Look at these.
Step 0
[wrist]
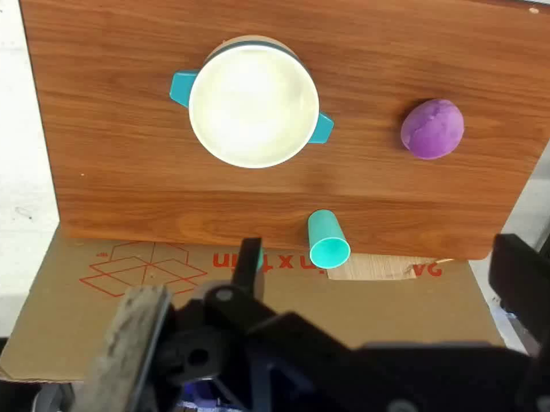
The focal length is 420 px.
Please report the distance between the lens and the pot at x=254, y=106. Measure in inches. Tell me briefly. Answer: The camera is 17.3 inches from the pot at x=254, y=106.
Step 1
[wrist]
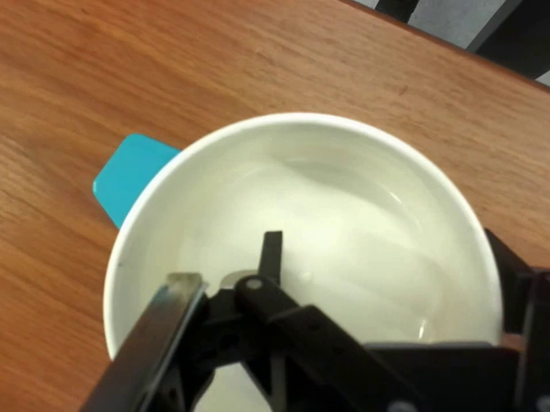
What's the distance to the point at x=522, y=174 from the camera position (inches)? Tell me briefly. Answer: I'd estimate 7.1 inches.
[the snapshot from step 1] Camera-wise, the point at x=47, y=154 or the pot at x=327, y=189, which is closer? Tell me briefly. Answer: The pot at x=327, y=189 is nearer.
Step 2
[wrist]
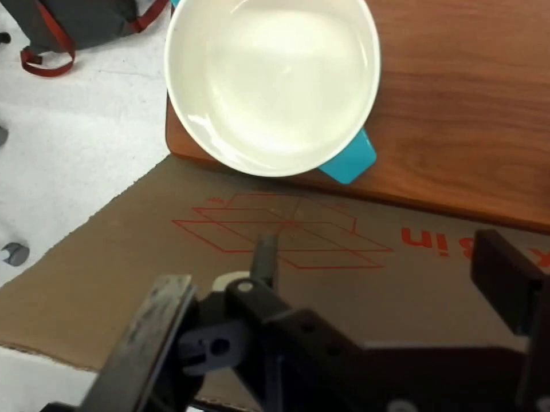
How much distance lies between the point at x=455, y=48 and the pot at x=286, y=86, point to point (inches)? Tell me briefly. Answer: That's roughly 4.4 inches.
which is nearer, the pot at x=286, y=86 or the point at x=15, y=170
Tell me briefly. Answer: The closer one is the pot at x=286, y=86.
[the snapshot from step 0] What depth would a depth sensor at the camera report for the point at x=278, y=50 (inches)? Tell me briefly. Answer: It's roughly 14.9 inches from the lens.
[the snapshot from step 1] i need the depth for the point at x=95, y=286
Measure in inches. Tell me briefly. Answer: Close to 8.4 inches.
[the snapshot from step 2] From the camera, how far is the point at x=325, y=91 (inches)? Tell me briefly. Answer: Close to 10.5 inches.
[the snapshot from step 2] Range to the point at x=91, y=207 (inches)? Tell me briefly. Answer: Roughly 46.1 inches from the viewpoint.
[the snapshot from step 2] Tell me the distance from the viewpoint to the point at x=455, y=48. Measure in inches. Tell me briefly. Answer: Close to 10.4 inches.
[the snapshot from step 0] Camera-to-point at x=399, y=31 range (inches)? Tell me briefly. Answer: 16.8 inches, roughly.
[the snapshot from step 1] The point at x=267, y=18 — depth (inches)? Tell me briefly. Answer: The camera is 7.9 inches from the point at x=267, y=18.
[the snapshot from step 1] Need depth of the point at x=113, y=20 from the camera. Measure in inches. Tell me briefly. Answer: Close to 8.4 inches.
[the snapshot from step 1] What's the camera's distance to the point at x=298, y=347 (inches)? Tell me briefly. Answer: 3.4 inches from the camera.
